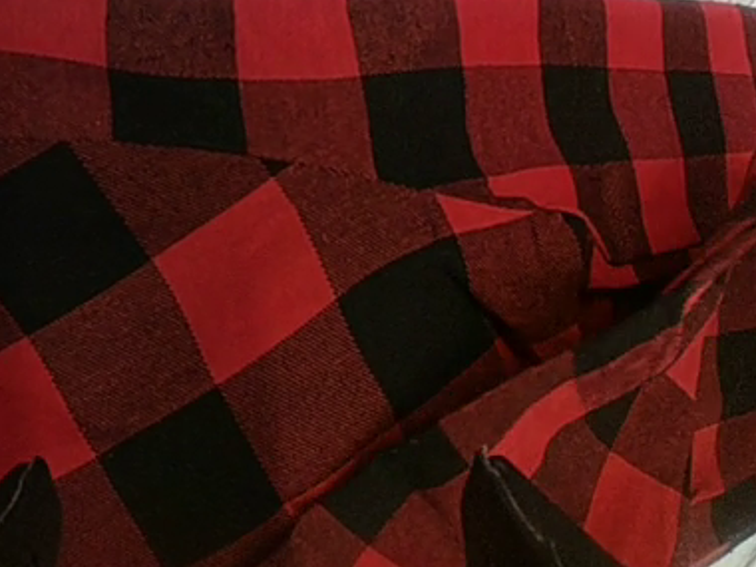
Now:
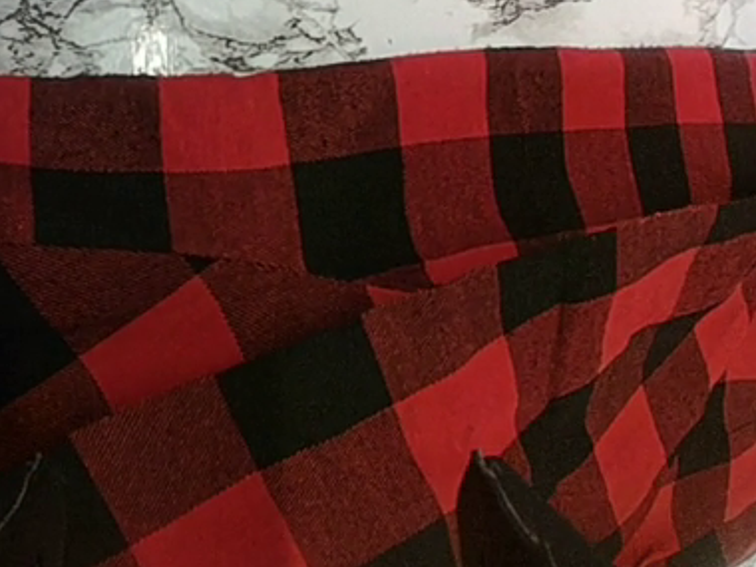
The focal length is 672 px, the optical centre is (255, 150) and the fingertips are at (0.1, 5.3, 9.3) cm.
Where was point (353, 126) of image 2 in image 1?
[418, 44]
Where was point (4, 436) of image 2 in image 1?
[71, 343]
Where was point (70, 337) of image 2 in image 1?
[144, 237]
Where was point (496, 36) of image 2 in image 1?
out of view
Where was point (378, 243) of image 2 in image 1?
[444, 157]
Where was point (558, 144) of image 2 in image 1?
[603, 79]
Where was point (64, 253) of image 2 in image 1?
[142, 150]
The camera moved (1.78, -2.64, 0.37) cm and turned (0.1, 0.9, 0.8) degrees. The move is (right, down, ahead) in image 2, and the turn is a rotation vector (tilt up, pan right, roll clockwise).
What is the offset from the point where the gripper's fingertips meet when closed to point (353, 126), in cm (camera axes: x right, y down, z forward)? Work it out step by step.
In image 1: (418, 44)
Lens distortion: small
Corrected for the turn = (418, 44) rotated by (-0.1, -0.9, -0.8) degrees = (405, 43)
Parallax in y = 43 - 126 = -83 px
Pixels from centre = 43 - 150 = -107 px
Depth = (focal length * move down - pixels from centre * move ahead) / parallax = (672 * (-2.64) - (-107) * 0.37) / (-83) = (-1774.08 - (-39.59)) / (-83) = -1734.49 / (-83) = 20.9 cm
Right of the camera = (x - centre x) * depth / focal length = (353 - 255) * 20.9 / 672 = 3.0 cm
Down from the camera = (y - centre y) * depth / focal length = (126 - 150) * 20.9 / 672 = -0.7 cm
From the fingertips = (right, down, depth) - fingertips = (3.0, -0.7, 20.9) - (0.1, 5.3, 9.3) = (2.9, -6.0, 11.6) cm
Between the fingers? no
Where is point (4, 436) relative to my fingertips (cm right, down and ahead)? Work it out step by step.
In image 1: (71, 343)
Lens distortion: too large to triangulate
Depth: about 16.1 cm
Right of the camera: about -6.7 cm
Down from the camera: about 7.7 cm
From the fingertips = (right, down, depth) - fingertips = (-6.7, 7.7, 16.1) - (0.1, 5.3, 9.3) = (-6.8, 2.4, 6.8) cm
Between the fingers? no
